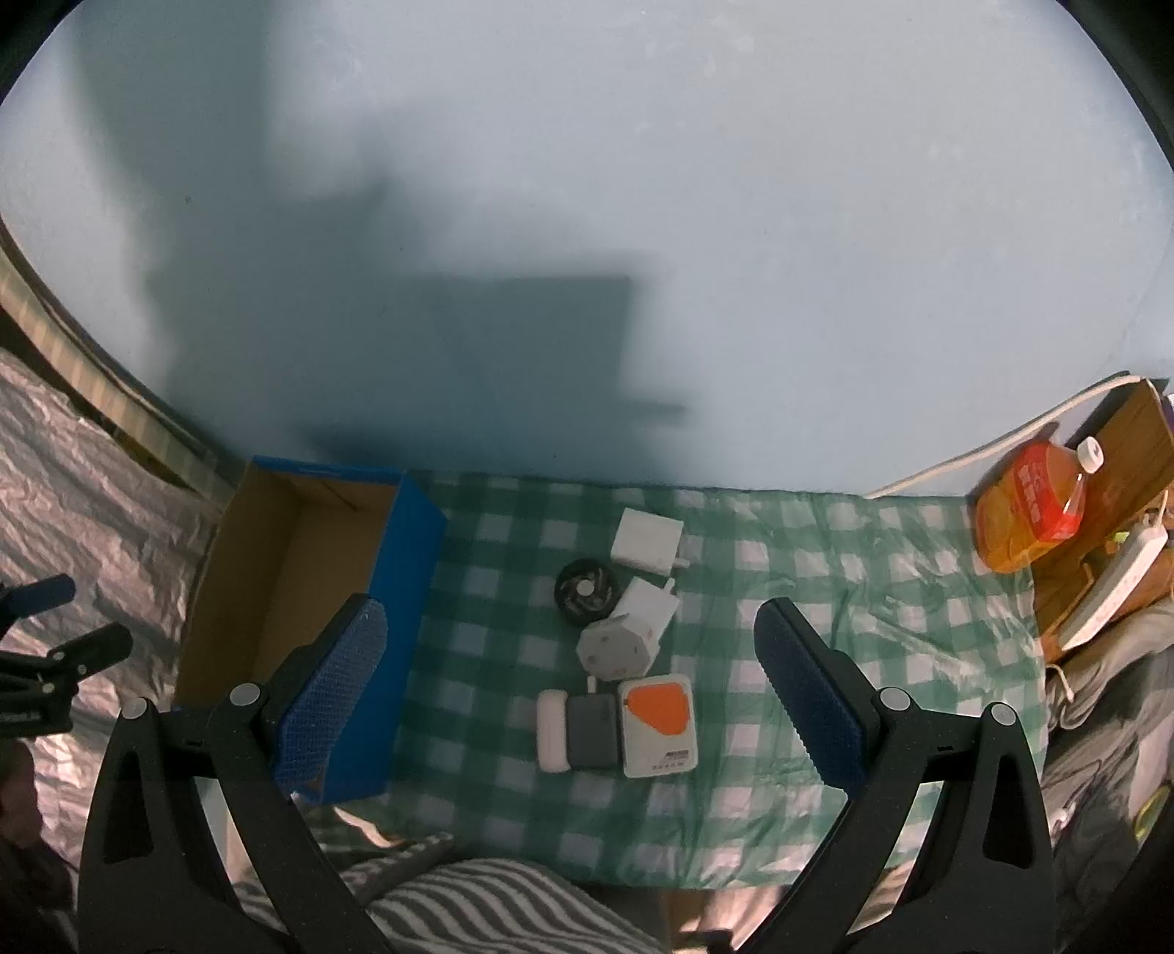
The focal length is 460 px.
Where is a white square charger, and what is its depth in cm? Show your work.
Location: (646, 541)
Edges: (616, 534), (677, 549)
Span in the image = sqrt((677 - 616)^2 + (549 - 534)^2) = 63 px
Real span ≈ 5.7 cm
Distance from the camera = focal length * real span / span in the image = 460 * 5.7 / 63 = 41.6 cm
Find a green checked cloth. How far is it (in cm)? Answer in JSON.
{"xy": [808, 588], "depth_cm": 38.0}
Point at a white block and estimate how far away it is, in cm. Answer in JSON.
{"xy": [552, 731], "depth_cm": 32.5}
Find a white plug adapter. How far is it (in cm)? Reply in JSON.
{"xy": [621, 639], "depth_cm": 34.5}
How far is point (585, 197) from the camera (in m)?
0.21
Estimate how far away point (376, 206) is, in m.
0.22
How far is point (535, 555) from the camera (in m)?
0.44
